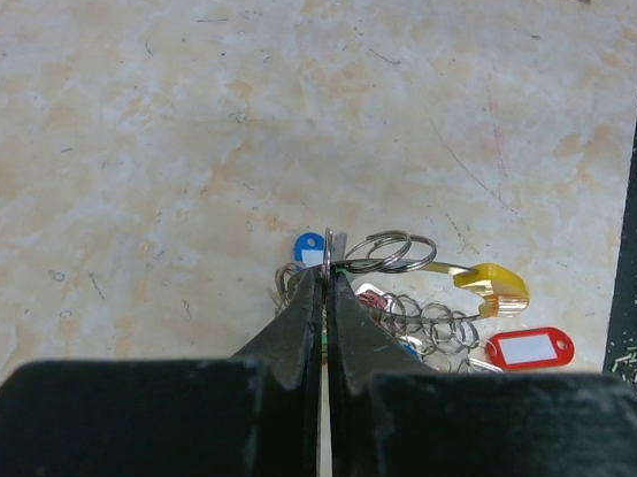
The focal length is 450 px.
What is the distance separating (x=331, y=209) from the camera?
28.6 cm

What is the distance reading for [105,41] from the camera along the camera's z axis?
1.130 feet

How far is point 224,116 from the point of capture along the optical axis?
316 millimetres

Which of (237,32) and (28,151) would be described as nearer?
(28,151)

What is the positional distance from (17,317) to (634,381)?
358mm

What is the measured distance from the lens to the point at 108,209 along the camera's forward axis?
11.22 inches

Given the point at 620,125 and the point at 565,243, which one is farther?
the point at 620,125

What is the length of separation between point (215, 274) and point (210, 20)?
217 mm

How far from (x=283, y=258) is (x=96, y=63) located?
21.5cm

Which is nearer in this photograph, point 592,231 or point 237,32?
point 592,231

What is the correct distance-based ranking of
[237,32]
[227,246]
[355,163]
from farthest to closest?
[237,32] > [355,163] > [227,246]

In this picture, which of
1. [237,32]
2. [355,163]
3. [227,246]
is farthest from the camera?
[237,32]

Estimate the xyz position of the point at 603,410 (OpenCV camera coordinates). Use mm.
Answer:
(20, 12, 32)

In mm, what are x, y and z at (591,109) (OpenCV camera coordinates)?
(201, -95, 323)

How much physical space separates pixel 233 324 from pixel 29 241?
0.139m

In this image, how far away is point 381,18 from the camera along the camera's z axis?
35.9 centimetres

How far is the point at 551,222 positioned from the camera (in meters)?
0.285

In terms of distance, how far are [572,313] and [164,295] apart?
9.36 inches

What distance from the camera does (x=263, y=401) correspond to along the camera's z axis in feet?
0.132

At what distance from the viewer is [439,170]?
29.9cm

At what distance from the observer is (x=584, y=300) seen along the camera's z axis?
26.4 cm

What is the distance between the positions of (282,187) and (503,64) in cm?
20.0

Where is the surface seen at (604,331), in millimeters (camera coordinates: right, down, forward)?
(165, 54, 256)
